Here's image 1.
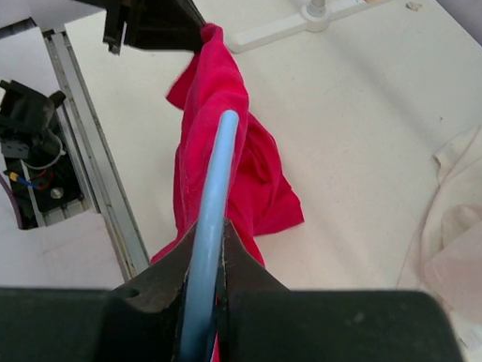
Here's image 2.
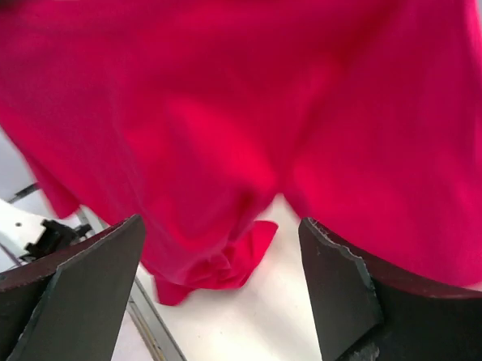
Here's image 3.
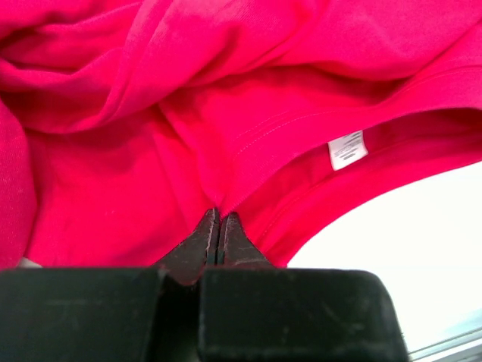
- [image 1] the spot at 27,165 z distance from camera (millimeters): 571
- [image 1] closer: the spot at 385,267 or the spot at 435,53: spot at 385,267
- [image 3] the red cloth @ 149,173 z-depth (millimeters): 181
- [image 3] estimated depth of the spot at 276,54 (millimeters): 153
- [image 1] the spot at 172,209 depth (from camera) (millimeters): 563
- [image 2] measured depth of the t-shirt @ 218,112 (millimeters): 249
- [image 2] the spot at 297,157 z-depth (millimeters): 255
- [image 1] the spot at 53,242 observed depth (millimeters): 541
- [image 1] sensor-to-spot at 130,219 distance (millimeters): 561
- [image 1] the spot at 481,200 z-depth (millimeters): 544
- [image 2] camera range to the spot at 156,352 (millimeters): 517
